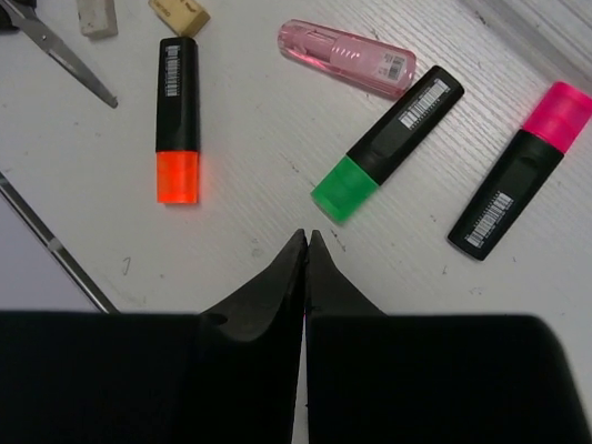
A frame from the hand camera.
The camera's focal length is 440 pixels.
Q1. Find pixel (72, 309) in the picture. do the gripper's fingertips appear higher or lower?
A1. higher

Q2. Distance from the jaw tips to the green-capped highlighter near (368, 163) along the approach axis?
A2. 8.7 cm

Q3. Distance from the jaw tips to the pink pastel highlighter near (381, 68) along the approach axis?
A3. 12.9 cm

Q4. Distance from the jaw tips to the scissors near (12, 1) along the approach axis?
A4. 21.1 cm

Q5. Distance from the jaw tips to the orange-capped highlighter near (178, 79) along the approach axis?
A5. 14.4 cm

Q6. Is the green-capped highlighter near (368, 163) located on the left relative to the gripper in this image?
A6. no

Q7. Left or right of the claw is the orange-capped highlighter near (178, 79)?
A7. left

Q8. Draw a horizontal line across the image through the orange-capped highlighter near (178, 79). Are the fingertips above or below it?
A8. below

